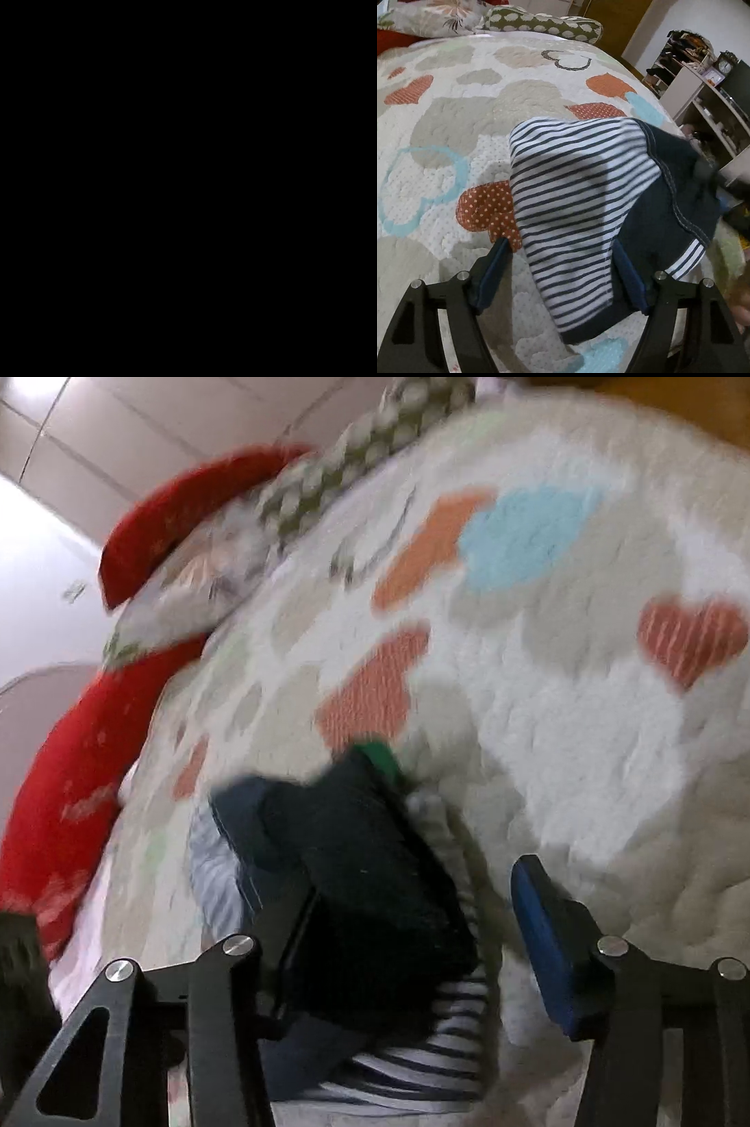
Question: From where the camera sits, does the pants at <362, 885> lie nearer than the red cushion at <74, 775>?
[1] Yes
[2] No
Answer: 1

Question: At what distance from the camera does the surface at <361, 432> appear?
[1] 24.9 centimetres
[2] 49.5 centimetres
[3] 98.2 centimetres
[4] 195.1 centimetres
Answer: 2

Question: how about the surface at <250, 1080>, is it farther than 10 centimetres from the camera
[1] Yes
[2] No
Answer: 2

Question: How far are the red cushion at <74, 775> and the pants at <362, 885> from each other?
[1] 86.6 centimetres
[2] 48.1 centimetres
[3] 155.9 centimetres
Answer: 1

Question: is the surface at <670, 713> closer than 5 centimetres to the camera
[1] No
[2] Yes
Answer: 1

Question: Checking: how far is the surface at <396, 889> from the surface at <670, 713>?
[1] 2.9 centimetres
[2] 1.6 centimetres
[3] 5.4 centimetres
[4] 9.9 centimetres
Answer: 4

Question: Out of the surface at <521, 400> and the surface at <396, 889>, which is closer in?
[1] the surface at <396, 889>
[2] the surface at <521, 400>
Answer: 1

